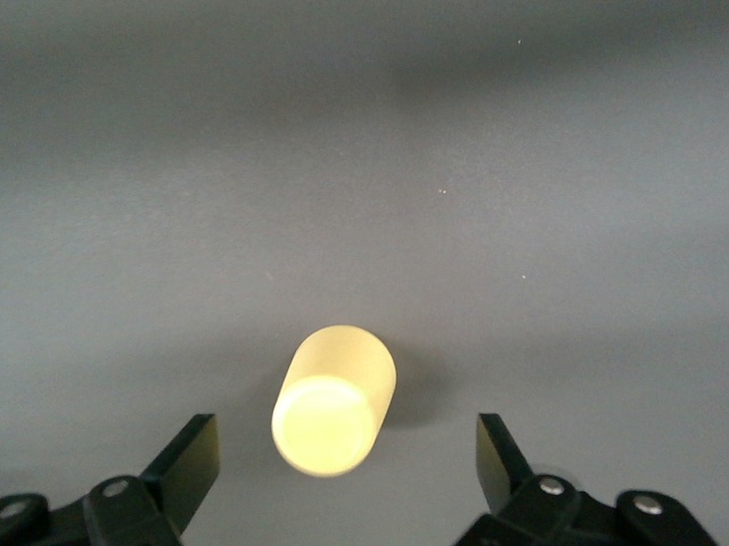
Operator: How far away does pixel <590, 468> sit from the point where this was shot?
Robot: 31.7 centimeters
Operator: Camera-wise, pixel <311, 211> or pixel <332, 457>, which is closer?
Robot: pixel <332, 457>
Operator: Work out how far pixel <548, 190> is from the camera's viewpoint.
Robot: 29.8 centimeters
Operator: i need the depth for pixel <147, 302>
Robot: 31.4 centimeters
Operator: Depth reading at pixel <50, 380>?
Robot: 32.2 centimeters
Operator: What distance separates pixel <378, 191> from the camera?
Robot: 30.2 centimeters
